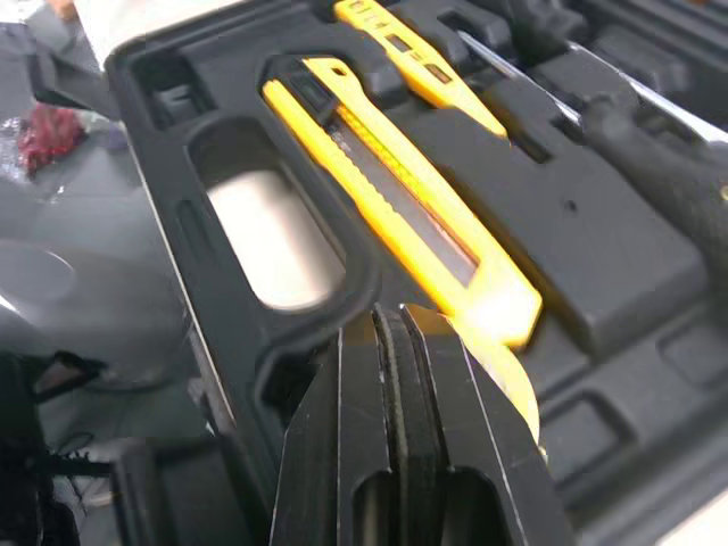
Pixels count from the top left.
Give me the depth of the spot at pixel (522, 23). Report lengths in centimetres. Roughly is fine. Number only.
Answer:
18
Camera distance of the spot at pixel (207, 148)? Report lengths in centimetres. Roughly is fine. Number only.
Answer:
16
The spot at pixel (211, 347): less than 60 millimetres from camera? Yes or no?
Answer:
no
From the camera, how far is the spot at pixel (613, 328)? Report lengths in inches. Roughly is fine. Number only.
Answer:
4
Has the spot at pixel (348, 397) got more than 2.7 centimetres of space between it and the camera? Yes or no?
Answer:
yes
